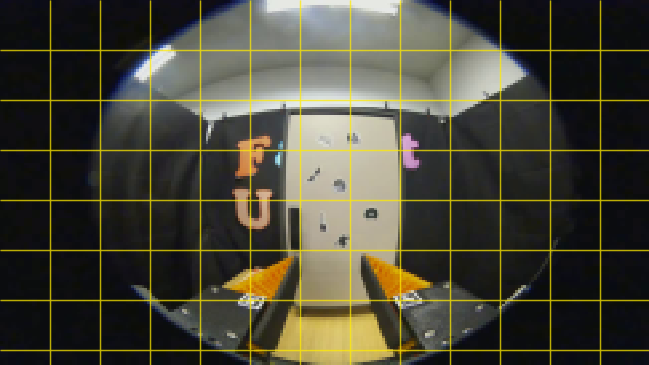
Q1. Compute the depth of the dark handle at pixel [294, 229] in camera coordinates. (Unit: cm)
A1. 43.8

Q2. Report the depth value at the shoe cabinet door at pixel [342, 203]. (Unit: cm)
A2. 44.9

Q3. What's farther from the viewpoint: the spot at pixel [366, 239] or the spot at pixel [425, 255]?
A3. spot at pixel [425, 255]

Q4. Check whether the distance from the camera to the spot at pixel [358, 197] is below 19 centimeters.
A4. no

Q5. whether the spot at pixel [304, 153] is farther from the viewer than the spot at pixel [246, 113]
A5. no

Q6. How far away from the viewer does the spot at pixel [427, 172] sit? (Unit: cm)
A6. 91.8

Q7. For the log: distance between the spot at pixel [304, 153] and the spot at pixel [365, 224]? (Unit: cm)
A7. 28.5

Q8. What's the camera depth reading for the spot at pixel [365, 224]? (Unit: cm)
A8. 44.5

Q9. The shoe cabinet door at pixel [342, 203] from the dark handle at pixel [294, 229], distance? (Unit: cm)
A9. 15.5

